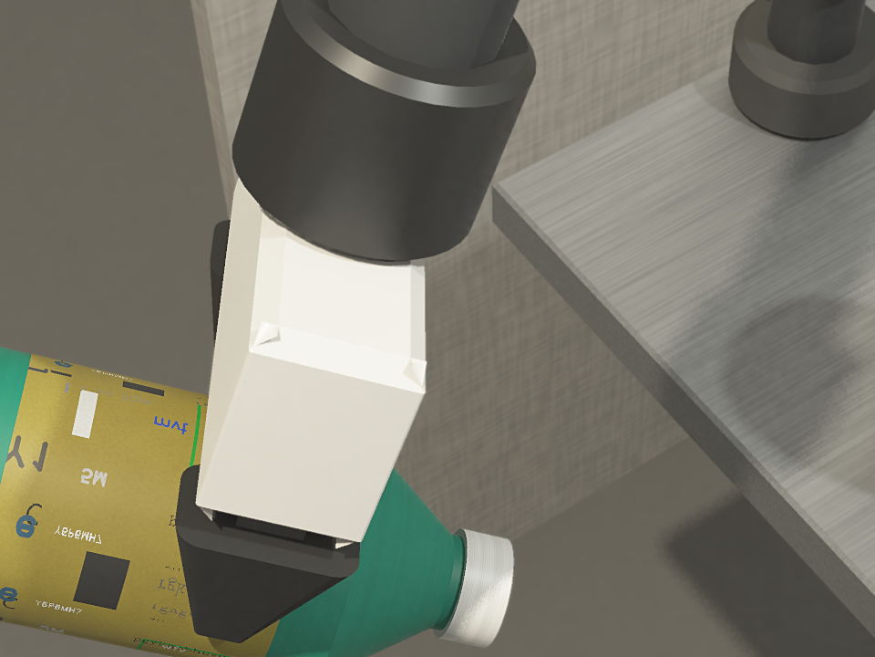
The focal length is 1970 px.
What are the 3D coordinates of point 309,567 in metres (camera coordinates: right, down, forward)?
(-0.029, 0.054, 0.442)

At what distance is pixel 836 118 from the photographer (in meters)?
0.862

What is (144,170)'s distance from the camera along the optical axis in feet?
6.528

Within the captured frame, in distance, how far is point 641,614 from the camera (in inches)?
65.26

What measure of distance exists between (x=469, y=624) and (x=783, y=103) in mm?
406

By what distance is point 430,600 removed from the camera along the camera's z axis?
515 millimetres

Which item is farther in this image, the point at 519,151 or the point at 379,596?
the point at 519,151

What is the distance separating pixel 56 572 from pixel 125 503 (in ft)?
0.078

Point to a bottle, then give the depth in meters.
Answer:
[121, 544], 0.480 meters

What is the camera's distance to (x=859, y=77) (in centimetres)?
85.1

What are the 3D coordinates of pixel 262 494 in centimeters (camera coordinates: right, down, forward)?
(-3.8, 3.6, 42.8)

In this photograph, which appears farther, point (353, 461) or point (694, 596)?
point (694, 596)

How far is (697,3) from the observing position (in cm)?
132.7

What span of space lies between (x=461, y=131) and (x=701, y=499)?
134.9cm

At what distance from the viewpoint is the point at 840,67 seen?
85.2cm

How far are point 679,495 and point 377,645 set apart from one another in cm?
124.0

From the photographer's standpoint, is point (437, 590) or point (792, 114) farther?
point (792, 114)

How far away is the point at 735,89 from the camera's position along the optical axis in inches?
34.66
